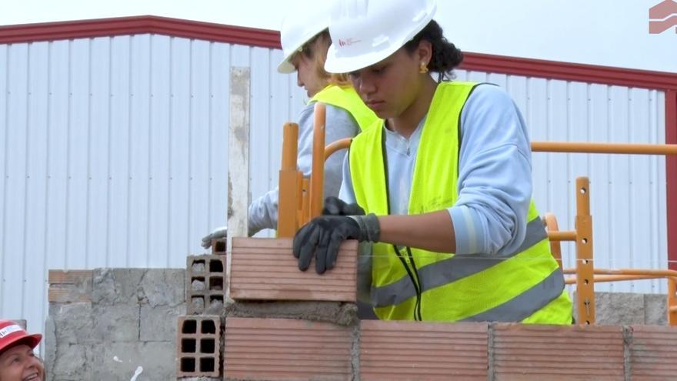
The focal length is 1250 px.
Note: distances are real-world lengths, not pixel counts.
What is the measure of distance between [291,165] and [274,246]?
9.8 inches

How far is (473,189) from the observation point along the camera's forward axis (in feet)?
10.7

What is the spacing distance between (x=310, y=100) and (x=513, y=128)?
4.20 ft

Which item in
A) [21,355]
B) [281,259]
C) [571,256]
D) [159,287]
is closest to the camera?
[281,259]

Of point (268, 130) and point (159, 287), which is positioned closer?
point (159, 287)

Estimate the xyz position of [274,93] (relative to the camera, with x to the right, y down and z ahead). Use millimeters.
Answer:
(-631, -952, 12227)

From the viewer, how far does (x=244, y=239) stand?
3197 millimetres

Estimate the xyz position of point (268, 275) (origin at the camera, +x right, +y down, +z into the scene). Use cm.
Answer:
(-18, 22, 321)

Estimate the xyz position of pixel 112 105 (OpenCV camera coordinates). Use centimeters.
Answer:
(-223, -84, 1231)

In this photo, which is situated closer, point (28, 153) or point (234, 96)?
point (234, 96)

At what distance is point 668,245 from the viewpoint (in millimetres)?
12242

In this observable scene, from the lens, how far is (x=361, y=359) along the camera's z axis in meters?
3.24

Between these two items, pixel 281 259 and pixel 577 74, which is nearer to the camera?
pixel 281 259

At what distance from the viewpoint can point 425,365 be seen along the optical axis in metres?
3.25

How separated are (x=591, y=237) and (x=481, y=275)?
1.42 metres

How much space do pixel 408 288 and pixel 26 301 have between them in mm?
8997

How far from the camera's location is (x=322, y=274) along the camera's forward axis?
10.5ft

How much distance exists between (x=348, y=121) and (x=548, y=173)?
804 cm

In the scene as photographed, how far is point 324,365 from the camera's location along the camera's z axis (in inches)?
127

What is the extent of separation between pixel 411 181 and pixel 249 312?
0.62 m

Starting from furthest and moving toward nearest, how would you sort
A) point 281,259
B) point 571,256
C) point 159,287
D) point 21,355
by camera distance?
point 571,256 > point 159,287 > point 21,355 > point 281,259

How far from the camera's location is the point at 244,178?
10.7 ft

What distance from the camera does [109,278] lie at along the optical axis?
9.38 m
